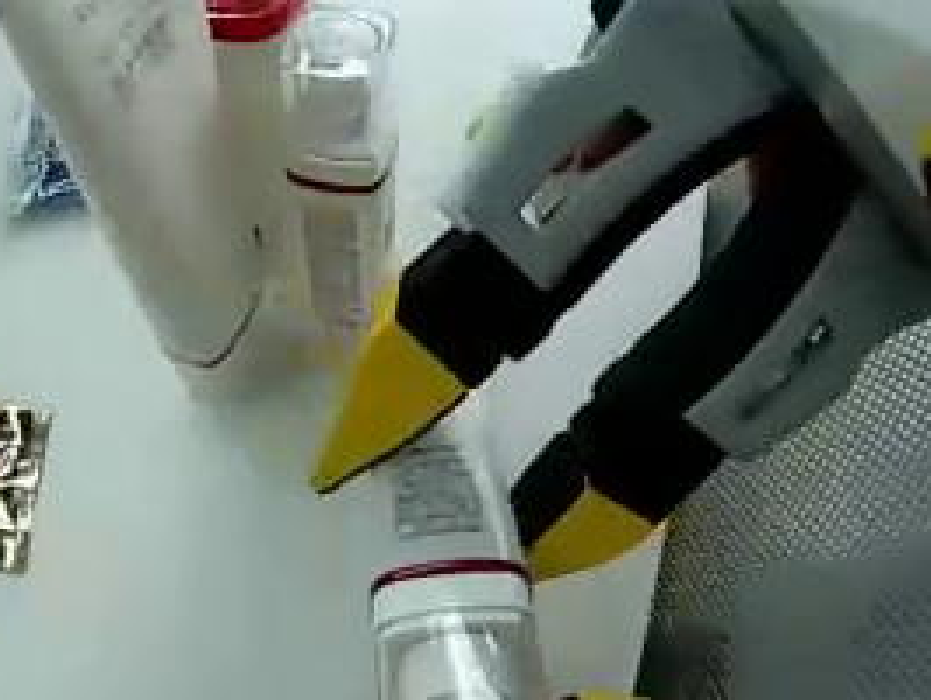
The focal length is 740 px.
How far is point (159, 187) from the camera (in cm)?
15.3
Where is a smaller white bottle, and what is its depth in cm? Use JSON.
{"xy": [341, 138], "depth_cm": 18.1}
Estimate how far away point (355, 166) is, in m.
0.189
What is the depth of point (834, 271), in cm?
12.7
